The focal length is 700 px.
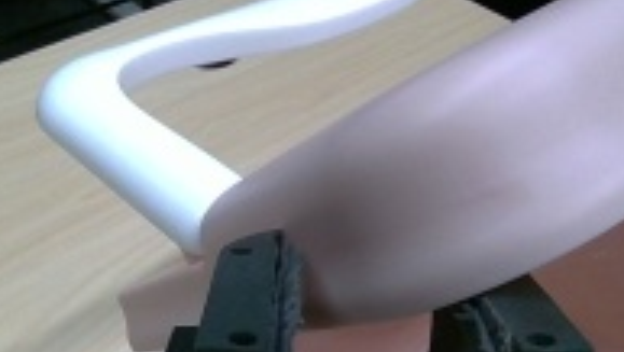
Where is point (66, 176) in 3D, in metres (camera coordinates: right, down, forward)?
(-0.158, 0.001, 0.452)

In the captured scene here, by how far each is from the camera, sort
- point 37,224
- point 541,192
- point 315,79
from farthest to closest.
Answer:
point 315,79 → point 37,224 → point 541,192

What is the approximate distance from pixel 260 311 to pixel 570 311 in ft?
1.00

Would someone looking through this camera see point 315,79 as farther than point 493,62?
Yes

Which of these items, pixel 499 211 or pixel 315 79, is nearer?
pixel 499 211

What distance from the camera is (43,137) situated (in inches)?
18.89

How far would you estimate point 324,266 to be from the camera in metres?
0.09

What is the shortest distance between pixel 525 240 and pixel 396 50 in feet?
1.75

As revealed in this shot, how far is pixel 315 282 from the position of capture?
0.314 feet

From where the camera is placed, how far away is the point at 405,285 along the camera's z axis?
0.09 meters

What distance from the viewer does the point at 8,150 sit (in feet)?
1.53

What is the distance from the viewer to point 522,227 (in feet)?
0.27

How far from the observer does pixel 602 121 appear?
81 mm

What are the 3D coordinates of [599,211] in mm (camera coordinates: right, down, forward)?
(33, 4, 81)

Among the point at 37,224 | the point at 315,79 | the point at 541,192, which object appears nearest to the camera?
the point at 541,192

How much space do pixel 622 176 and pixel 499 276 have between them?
0.059ft

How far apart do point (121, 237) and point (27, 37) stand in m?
1.44

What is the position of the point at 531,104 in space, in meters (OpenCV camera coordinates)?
(0.024, -0.008, 0.079)

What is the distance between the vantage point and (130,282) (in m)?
0.39

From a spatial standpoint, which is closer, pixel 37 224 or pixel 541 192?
pixel 541 192

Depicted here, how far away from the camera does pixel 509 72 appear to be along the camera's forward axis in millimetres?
80

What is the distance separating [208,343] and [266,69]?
50.1cm
